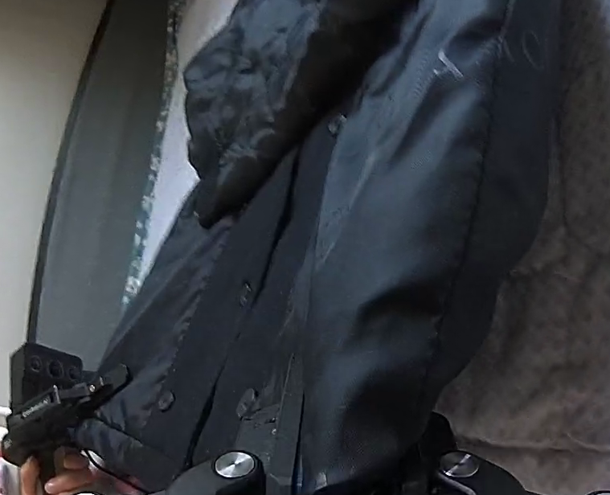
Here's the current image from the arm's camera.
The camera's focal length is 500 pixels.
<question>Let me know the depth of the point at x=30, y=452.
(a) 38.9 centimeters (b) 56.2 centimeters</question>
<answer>(a) 38.9 centimeters</answer>
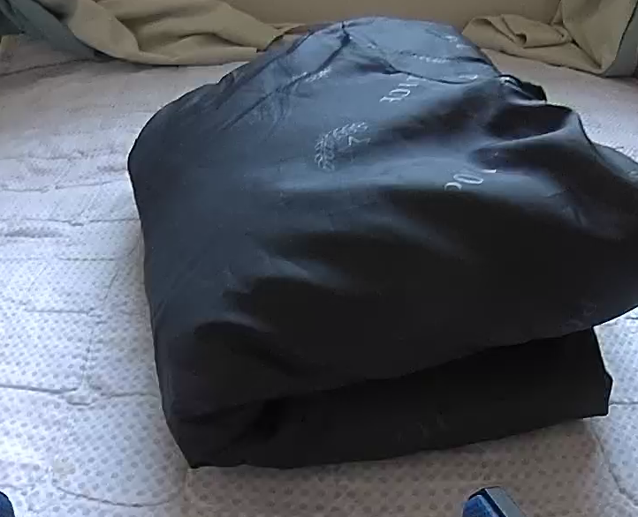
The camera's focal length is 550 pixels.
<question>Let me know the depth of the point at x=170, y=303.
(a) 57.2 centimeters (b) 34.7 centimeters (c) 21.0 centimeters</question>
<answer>(c) 21.0 centimeters</answer>
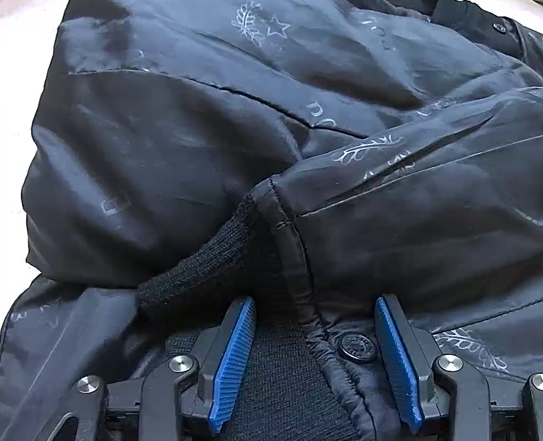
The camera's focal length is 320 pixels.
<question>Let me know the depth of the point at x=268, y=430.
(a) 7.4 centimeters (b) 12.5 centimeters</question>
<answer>(a) 7.4 centimeters</answer>
